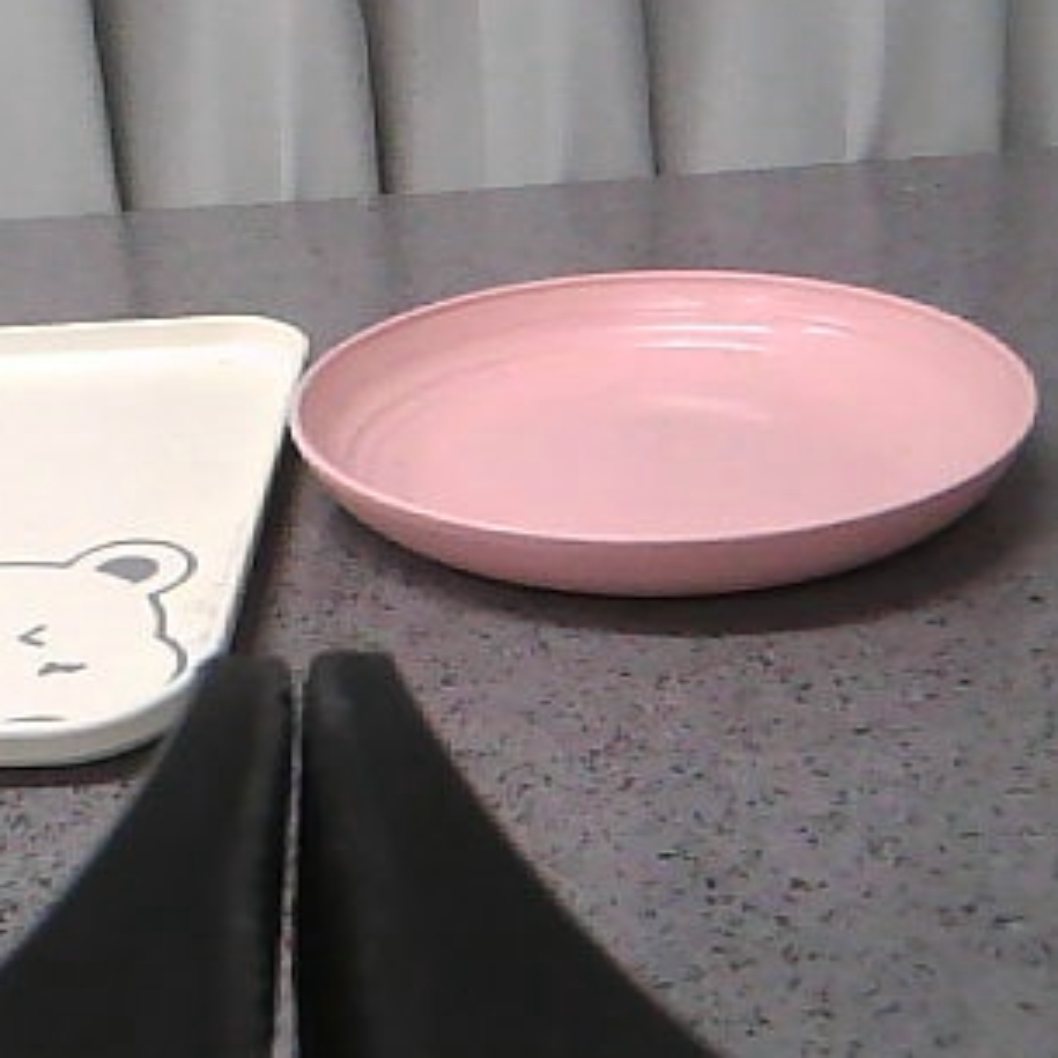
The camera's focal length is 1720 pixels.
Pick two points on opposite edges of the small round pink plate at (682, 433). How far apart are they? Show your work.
True span ≈ 18.6 cm
Endpoints: (296, 433), (1025, 433)
Span in the image = 1025 - 296 = 729 px
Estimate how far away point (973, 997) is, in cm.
28.4
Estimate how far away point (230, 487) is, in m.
0.489
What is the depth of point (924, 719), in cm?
36.0
